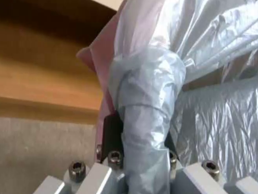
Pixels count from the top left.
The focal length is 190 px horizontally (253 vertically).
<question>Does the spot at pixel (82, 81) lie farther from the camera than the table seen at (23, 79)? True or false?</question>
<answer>true</answer>
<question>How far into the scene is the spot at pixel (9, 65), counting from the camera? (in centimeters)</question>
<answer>43.0 centimeters</answer>
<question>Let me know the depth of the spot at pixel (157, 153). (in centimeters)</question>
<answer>9.5 centimeters</answer>
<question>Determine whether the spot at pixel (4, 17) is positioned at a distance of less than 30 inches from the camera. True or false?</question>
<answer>true</answer>
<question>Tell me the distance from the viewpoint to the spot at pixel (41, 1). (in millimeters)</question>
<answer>598 millimeters</answer>
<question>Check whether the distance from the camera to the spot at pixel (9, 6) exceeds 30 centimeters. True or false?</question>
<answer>true</answer>
